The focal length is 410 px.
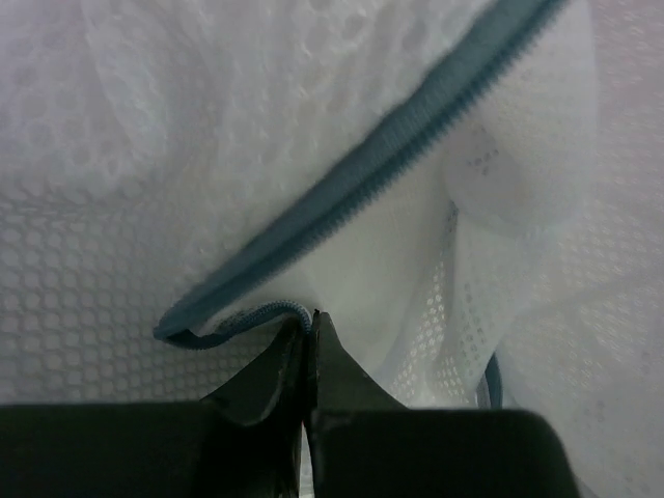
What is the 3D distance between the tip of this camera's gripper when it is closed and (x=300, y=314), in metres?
0.01

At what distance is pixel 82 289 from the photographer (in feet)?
0.34

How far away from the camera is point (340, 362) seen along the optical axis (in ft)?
0.32

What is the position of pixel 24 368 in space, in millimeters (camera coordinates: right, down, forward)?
(-75, 28, 96)

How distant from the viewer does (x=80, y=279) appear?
0.10 meters

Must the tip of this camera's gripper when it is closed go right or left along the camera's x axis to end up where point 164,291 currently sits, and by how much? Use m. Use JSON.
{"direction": "left", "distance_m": 0.043}

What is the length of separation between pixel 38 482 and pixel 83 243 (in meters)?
0.09

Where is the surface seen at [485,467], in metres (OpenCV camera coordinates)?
(0.011, 0.017, 0.031)

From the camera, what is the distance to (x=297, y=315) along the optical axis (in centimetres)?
13.9

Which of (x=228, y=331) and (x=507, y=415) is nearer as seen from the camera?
(x=507, y=415)

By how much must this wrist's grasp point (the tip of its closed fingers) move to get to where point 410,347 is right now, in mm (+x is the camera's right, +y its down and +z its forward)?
(40, 18, 32)

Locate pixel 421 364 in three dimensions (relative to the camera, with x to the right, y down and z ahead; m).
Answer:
(0.038, 0.051, 0.185)

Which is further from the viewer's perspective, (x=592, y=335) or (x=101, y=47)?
(x=592, y=335)

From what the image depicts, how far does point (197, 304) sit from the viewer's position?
0.12m

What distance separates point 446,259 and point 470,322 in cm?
3.2

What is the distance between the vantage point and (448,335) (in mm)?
187

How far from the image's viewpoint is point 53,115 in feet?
0.30

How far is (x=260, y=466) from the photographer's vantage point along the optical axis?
5.2 cm

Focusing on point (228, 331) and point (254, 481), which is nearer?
point (254, 481)

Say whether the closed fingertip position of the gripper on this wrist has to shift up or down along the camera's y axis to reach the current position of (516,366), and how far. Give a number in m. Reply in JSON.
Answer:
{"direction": "down", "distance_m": 0.034}

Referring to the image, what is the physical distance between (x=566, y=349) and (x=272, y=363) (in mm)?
172

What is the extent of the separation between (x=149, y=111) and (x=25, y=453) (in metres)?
0.10

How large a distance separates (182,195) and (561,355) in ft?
0.64

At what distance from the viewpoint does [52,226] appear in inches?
3.81

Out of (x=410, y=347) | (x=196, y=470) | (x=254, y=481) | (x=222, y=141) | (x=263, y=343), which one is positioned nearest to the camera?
(x=196, y=470)

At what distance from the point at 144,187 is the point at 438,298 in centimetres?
12.8

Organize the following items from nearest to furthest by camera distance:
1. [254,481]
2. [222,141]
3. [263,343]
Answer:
[254,481] < [222,141] < [263,343]
